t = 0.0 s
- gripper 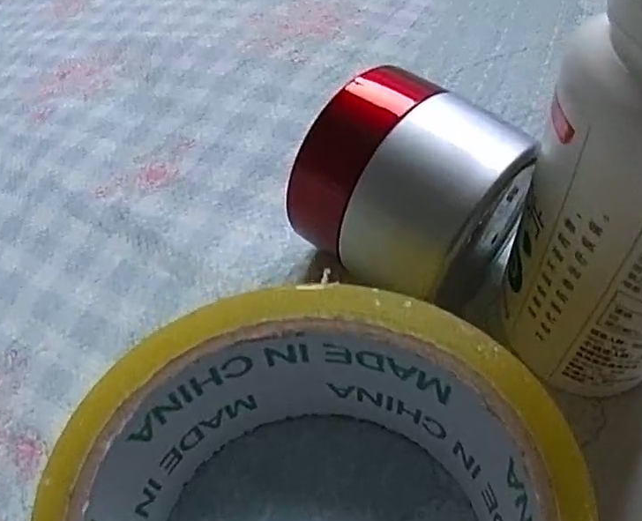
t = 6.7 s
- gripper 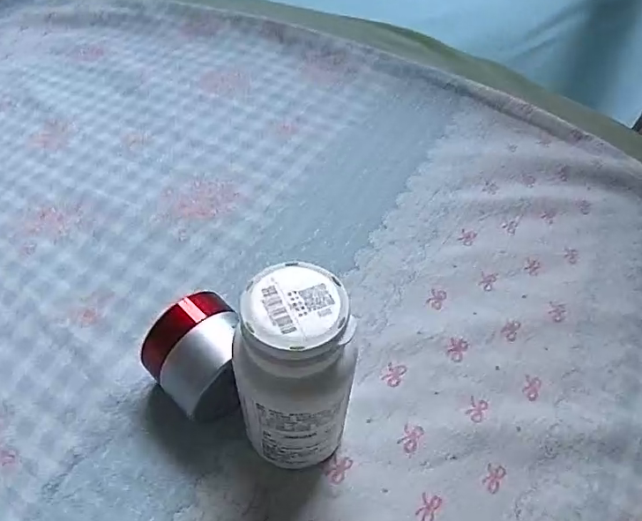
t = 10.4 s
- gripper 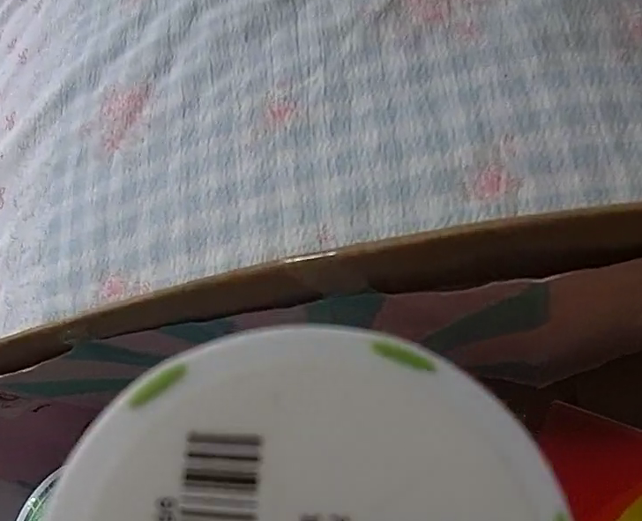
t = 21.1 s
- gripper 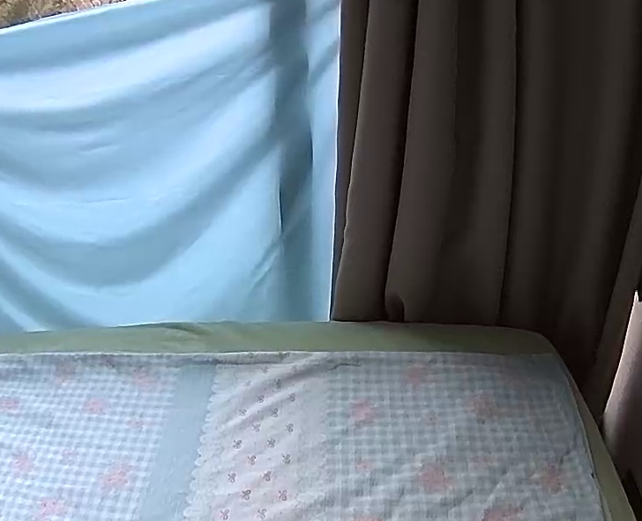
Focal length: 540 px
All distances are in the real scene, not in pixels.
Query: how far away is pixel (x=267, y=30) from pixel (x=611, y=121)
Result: 626 millimeters
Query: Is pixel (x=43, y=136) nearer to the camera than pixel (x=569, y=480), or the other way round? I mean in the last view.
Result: pixel (x=569, y=480)
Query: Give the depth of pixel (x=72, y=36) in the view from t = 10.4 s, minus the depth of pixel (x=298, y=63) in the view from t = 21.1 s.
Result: -674 millimeters
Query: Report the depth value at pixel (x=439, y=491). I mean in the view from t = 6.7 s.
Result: 243 millimeters
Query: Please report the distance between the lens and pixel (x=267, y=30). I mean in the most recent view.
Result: 973 millimeters
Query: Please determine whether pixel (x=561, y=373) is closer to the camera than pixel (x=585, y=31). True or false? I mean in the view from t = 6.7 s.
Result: true
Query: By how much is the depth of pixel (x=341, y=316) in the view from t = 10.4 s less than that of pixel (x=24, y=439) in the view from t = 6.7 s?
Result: 133 millimeters
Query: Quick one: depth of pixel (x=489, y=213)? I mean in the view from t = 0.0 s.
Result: 108 millimeters
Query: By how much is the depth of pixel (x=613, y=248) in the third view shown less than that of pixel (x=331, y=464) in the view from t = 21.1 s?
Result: 605 millimeters
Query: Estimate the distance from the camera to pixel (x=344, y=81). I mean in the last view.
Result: 837 millimeters
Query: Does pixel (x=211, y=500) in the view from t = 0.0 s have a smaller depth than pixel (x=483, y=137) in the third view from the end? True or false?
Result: true
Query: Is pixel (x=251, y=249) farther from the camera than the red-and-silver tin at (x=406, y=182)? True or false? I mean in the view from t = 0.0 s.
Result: true
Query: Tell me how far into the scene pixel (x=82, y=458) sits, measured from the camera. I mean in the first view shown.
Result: 82 millimeters
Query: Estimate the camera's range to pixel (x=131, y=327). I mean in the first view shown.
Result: 140 millimeters
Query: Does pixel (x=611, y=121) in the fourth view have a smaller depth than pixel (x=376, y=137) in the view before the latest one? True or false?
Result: false
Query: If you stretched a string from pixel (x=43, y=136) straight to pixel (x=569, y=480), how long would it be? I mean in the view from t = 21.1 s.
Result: 1174 millimeters
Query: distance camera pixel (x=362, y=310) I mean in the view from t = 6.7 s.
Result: 313 millimeters
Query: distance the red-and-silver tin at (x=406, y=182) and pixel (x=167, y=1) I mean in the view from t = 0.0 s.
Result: 226 millimeters
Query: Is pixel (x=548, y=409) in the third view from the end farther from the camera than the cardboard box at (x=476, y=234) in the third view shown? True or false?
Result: true
